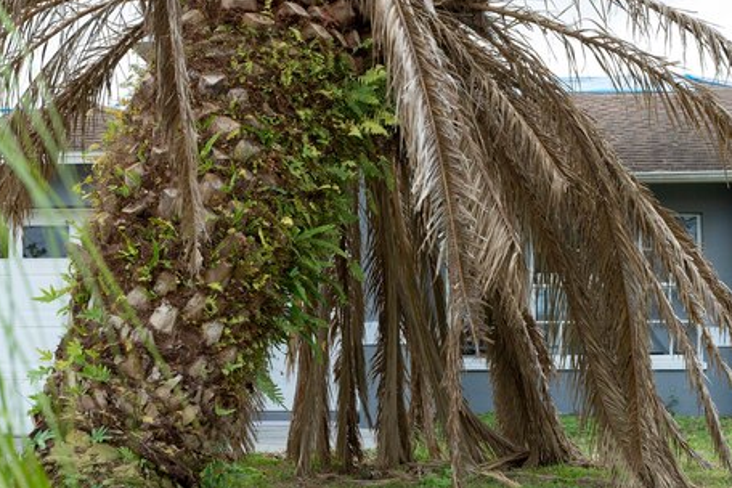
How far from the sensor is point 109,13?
7002mm

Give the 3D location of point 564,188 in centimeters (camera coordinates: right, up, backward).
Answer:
(114, 32, -643)

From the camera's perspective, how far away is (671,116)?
25.4 feet

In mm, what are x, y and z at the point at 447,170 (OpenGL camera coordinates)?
(383, 345, -5278)

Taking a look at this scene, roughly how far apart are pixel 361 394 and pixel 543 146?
2.62 m

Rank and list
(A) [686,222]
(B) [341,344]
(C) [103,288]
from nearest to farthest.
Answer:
1. (C) [103,288]
2. (B) [341,344]
3. (A) [686,222]

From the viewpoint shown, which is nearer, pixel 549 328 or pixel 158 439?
pixel 158 439

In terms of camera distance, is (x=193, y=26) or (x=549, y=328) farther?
(x=549, y=328)

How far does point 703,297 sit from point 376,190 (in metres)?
2.23

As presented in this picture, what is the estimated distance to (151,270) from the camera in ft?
19.0

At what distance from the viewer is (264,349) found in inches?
241

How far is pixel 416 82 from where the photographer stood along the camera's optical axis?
5.36 meters

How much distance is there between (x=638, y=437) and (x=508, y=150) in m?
1.96

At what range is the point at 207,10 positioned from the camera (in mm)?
6244

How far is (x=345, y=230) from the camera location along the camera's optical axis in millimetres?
7550

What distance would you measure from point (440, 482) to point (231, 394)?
232 centimetres

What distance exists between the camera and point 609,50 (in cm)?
740

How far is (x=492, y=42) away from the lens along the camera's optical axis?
7366 millimetres

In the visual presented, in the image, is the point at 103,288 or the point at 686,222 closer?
the point at 103,288

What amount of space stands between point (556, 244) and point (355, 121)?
1.68m

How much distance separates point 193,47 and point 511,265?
213 centimetres

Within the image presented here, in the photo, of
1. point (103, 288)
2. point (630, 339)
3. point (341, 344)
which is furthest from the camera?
point (341, 344)

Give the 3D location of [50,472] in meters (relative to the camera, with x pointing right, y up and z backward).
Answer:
(-1.63, -1.18, -5.72)
